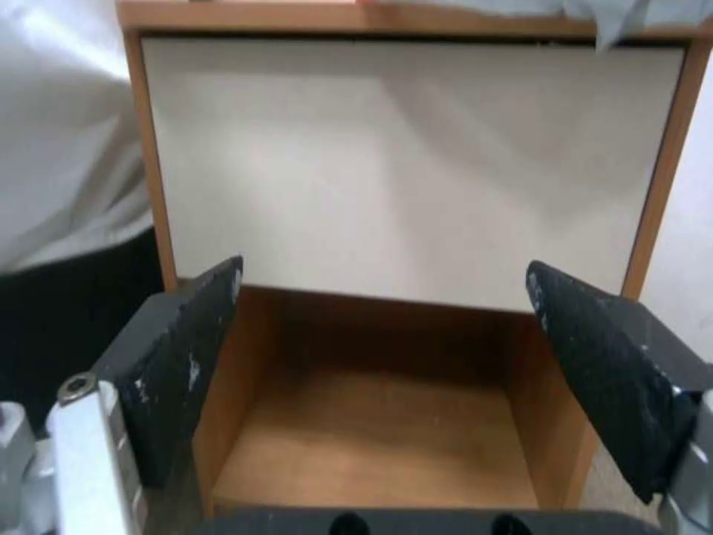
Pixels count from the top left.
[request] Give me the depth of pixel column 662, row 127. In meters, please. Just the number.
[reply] 0.218
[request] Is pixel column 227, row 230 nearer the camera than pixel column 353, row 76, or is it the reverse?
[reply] pixel column 353, row 76
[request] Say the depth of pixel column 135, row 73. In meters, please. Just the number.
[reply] 0.262
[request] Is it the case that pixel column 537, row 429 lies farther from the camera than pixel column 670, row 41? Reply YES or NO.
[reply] YES
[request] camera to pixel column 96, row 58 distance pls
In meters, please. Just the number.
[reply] 0.334
